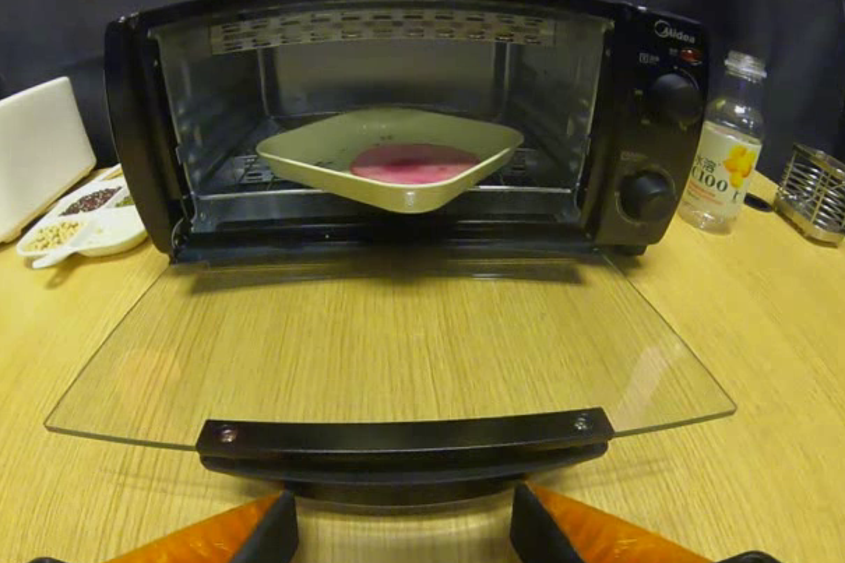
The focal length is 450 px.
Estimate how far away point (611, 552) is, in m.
0.091
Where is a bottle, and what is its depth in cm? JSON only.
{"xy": [726, 157], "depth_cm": 26.6}
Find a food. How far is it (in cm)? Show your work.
Location: (409, 164)
Edges: (352, 163), (478, 163)
Span in the image = 478 - 352 = 126 px
True span ≈ 7.5 cm
Distance = focal length · true span / span in the image = 450 · 7.5 / 126 = 26.8 cm
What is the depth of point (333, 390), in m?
0.197
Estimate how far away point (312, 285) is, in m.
0.257
